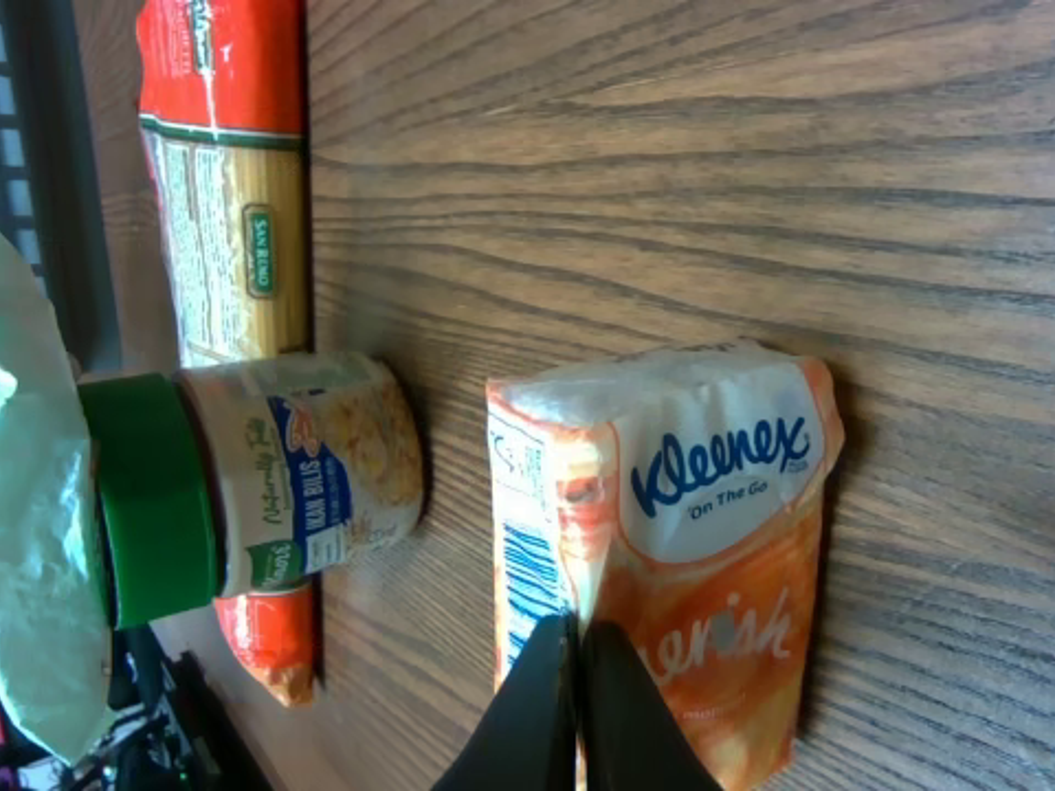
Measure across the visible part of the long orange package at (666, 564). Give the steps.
True size ~ 5.0 cm
Edge pixels: (495, 564), (816, 564)
Size in the image = 816 - 495 = 321 px
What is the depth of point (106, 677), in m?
0.187
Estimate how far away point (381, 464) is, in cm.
20.5
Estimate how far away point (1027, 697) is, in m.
0.098
